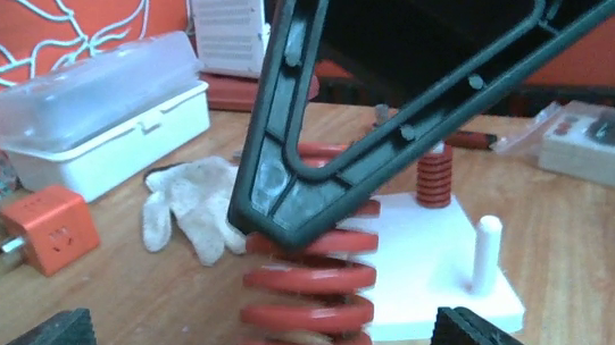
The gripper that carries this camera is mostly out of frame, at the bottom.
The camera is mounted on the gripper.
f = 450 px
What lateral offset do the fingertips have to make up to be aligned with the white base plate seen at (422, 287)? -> 111 mm right
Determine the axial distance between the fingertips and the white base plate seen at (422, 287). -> 172 mm
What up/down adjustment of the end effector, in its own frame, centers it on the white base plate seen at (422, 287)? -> 132 mm down
